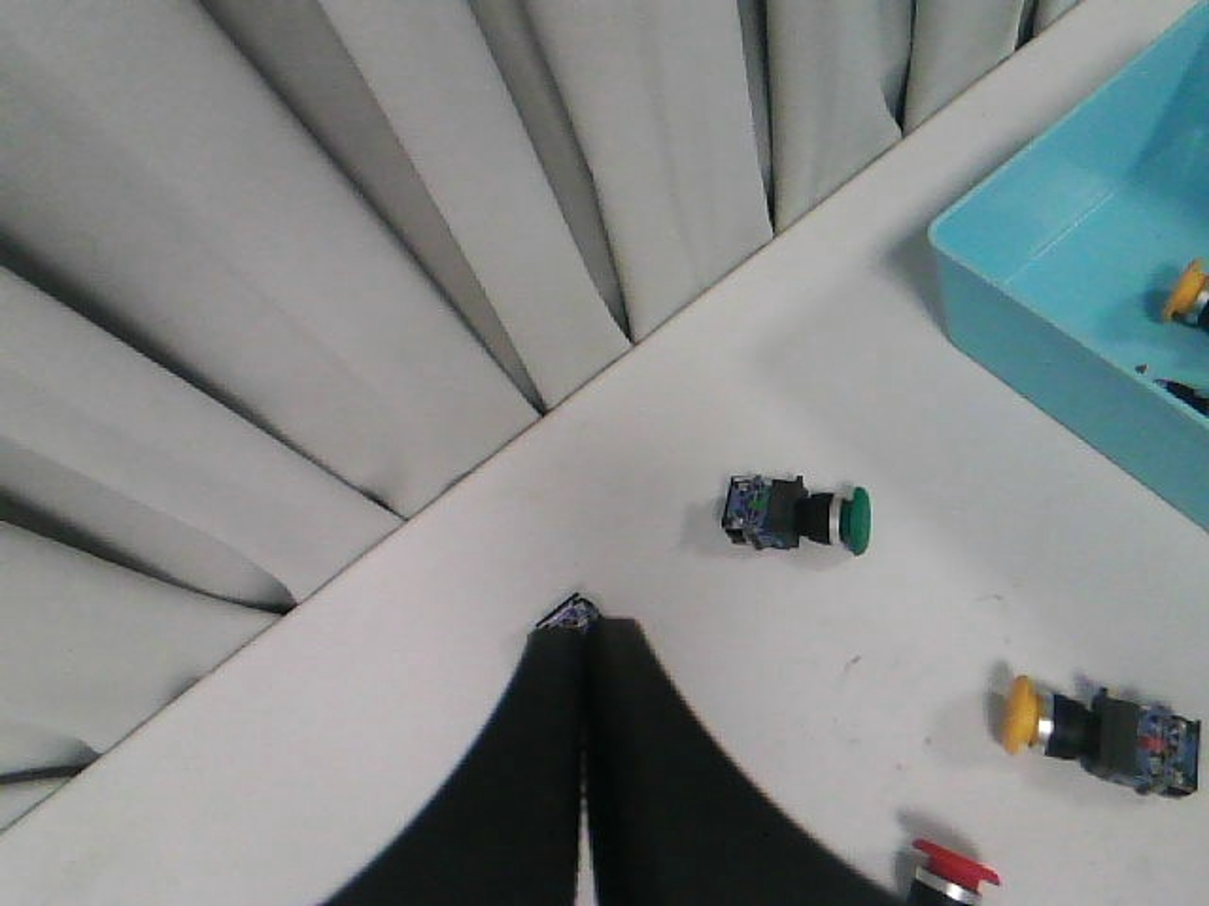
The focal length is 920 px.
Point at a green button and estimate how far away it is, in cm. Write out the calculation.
Pixel: (854, 510)
Opposite edges: (854, 489), (854, 553)
Apparent size = 553 − 489 = 64 px
True size ≈ 3.5 cm
Depth = focal length × true size / apparent size = 920 × 3.5 / 64 = 50.3 cm
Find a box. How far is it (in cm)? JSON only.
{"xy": [1064, 253], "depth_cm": 56.7}
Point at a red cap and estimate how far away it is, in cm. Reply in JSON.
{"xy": [947, 863], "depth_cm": 41.6}
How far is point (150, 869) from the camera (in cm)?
56.1
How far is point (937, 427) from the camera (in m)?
0.547
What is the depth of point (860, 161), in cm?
63.6
